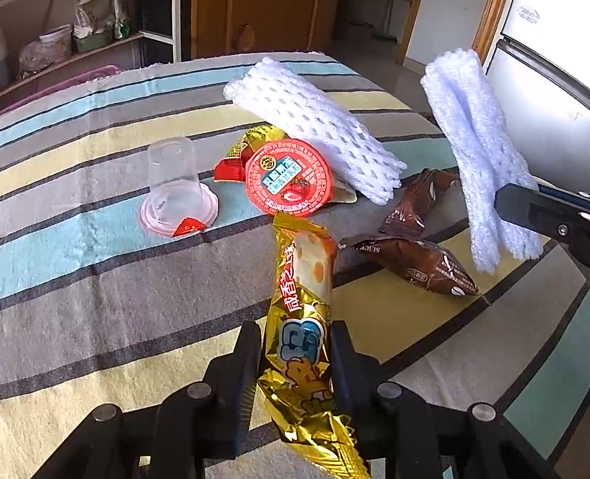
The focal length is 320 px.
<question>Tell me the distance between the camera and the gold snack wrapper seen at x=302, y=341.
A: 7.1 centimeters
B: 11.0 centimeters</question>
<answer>B</answer>
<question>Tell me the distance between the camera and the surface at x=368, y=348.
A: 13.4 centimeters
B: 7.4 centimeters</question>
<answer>A</answer>
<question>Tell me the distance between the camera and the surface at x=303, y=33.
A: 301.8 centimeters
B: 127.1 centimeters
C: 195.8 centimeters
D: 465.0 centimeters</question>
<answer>B</answer>
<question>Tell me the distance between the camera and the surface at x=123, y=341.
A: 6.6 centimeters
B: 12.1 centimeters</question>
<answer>B</answer>
